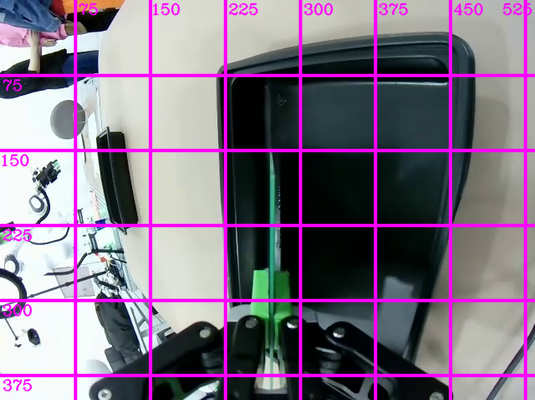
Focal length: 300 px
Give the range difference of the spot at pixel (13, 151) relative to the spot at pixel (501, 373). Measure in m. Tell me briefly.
Looks like 1.931m.
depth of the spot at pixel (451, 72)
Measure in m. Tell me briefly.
Roughly 0.076m from the viewpoint.
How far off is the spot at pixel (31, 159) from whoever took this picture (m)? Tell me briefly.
2.181m from the camera.
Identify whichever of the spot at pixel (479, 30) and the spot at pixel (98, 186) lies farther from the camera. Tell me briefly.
My answer is the spot at pixel (98, 186).
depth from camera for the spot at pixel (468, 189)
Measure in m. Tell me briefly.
Roughly 0.104m from the viewpoint.
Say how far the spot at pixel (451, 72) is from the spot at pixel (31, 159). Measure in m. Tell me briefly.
Roughly 3.137m in a straight line.
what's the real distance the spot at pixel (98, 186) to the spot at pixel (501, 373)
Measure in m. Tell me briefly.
Looks like 1.980m.
